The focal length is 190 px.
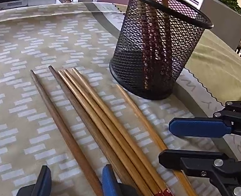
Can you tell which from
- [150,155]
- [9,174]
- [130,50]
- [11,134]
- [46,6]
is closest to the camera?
[9,174]

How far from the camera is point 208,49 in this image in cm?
38.4

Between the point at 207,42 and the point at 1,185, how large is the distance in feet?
1.549

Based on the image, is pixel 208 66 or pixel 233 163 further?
pixel 208 66

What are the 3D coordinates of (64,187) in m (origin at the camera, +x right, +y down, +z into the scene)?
(-0.036, 0.060, 0.115)

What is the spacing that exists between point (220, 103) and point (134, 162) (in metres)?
0.177

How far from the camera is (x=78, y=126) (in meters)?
0.154

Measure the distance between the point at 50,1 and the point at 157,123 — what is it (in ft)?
8.147

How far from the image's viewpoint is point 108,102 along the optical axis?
184mm

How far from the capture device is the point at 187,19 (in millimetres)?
140

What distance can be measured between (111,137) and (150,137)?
0.039 m

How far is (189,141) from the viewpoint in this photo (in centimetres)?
18.2

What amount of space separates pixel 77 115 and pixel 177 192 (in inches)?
4.27

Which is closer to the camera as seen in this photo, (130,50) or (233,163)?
(233,163)

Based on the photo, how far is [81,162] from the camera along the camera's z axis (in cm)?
13.1

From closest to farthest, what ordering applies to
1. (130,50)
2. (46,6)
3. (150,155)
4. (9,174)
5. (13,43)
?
(9,174)
(150,155)
(130,50)
(13,43)
(46,6)

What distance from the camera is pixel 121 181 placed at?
132 mm

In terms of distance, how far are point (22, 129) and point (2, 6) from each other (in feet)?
7.839

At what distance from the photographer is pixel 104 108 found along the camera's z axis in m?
0.173

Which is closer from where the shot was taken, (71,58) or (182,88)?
(71,58)

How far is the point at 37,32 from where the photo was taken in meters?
0.238

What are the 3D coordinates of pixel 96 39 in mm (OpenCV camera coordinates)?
(-31, -82, 261)

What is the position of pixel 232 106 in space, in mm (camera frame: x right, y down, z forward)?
(114, 4, 168)
